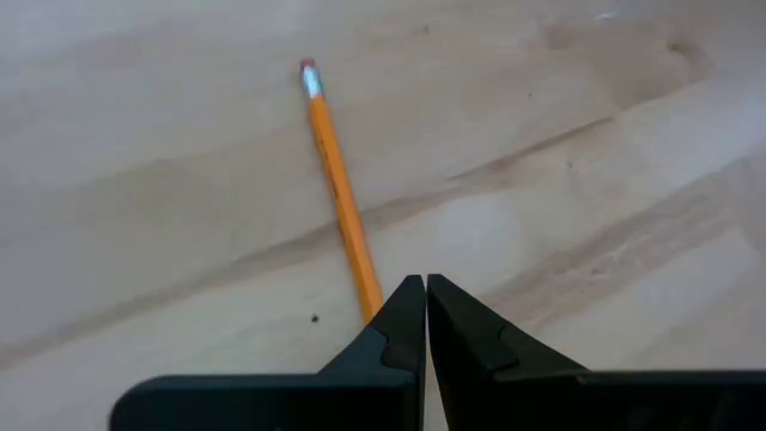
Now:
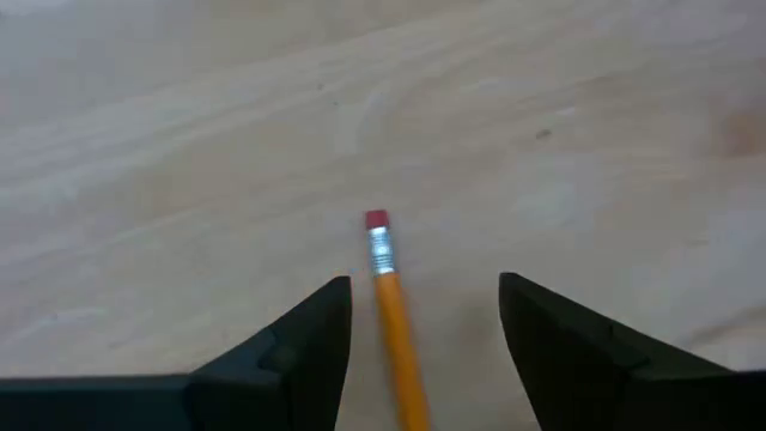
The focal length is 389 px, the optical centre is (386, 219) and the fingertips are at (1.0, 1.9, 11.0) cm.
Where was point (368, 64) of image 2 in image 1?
out of view
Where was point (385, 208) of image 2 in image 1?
[314, 58]
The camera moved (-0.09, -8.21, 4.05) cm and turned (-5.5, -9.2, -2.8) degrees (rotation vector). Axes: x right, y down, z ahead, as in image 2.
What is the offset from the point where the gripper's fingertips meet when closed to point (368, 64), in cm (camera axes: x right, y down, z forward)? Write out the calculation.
In image 1: out of view, so can't triangulate
Estimated depth ~ 13.9 cm
Right of the camera = (x - centre x) * depth / focal length = (368 - 386) * 13.9 / 389 = -0.6 cm
Down from the camera = (y - centre y) * depth / focal length = (64 - 219) * 13.9 / 389 = -5.5 cm
From the fingertips = (right, down, depth) - fingertips = (-0.6, -5.5, 13.9) - (1.0, 1.9, 11.0) = (-1.6, -7.4, 2.9) cm
Would the fingertips close on that exact spot? no
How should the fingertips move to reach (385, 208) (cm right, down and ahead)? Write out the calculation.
In image 1: (314, 58)
Lens distortion: small
Corrected for the turn = (314, 58) rotated by (5.5, 9.2, 2.8) degrees = (385, 13)
Disparity in y = 13 - 208 = -195 px
Pixels from centre = 13 - 219 = -206 px
Depth = (focal length * move down - pixels from centre * move ahead) / disparity = (389 * (-8.21) - (-206) * 4.05) / (-195) = (-3193.69 - (-834.3)) / (-195) = -2359.39 / (-195) = 12.1 cm
Right of the camera = (x - centre x) * depth / focal length = (385 - 386) * 12.1 / 389 = 0.0 cm
Down from the camera = (y - centre y) * depth / focal length = (208 - 219) * 12.1 / 389 = -0.3 cm
From the fingertips = (right, down, depth) - fingertips = (0.0, -0.3, 12.1) - (1.0, 1.9, 11.0) = (-1.0, -2.2, 1.1) cm
Would the fingertips close on that exact spot? no
